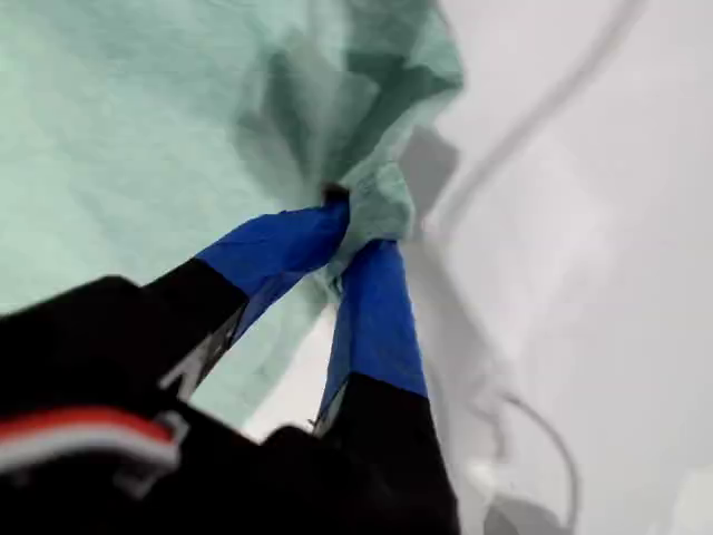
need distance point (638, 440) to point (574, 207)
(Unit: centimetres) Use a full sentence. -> Point (574, 207) lies at a distance from point (638, 440) of about 11.6 cm.
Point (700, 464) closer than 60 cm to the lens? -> yep
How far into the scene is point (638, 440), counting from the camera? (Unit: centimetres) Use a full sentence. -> The camera is separated from point (638, 440) by 25.4 cm.
